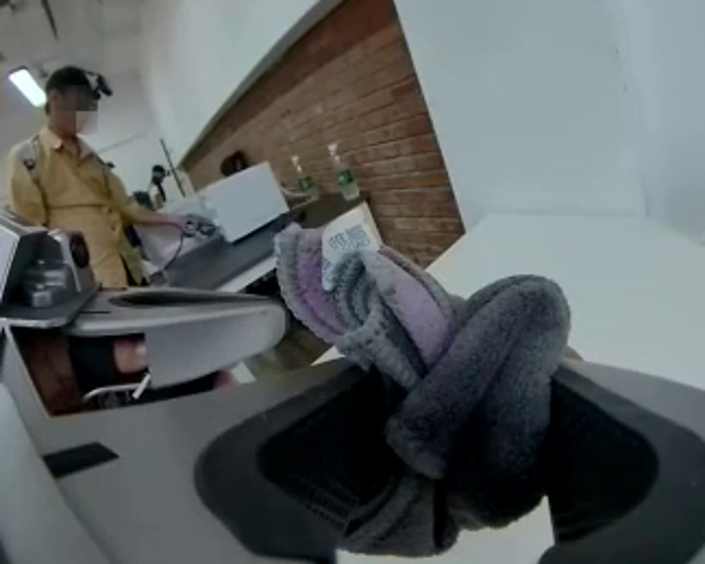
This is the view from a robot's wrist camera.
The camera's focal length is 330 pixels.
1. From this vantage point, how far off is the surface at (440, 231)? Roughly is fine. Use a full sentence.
The distance between the lens and the surface at (440, 231) is 106 centimeters.
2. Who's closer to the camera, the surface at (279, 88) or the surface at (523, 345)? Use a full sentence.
Of the surface at (279, 88) and the surface at (523, 345), the camera is closer to the surface at (523, 345).
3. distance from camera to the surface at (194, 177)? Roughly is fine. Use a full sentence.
From the lens, the surface at (194, 177) is about 406 centimeters away.
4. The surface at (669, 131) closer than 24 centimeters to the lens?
Nope
